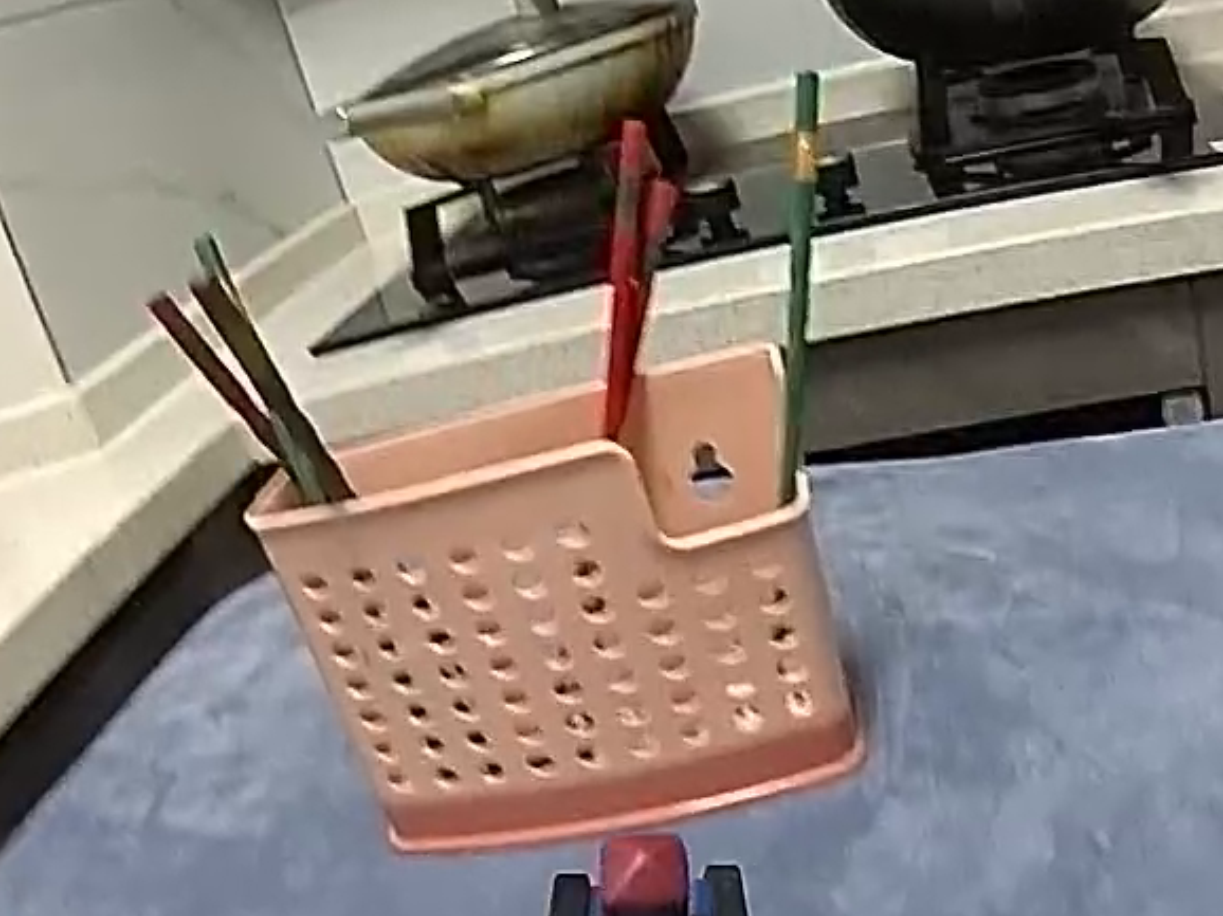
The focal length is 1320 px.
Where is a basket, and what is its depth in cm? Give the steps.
Location: (553, 629)
Edges: (327, 680), (815, 557)
Apparent size = sqrt((815 - 327)**2 + (680 - 557)**2) = 503 px
Real size ~ 17.8 cm
Distance = focal length * real size / apparent size = 1320 * 17.8 / 503 = 46.7 cm
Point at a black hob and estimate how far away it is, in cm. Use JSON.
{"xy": [1105, 113], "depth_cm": 94.2}
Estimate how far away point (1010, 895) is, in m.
0.387
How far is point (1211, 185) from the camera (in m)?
0.773
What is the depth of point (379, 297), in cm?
112.1
